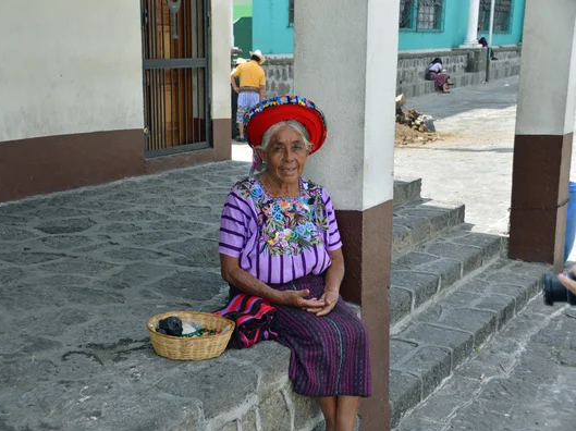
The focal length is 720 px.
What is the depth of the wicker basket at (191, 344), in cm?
292.0
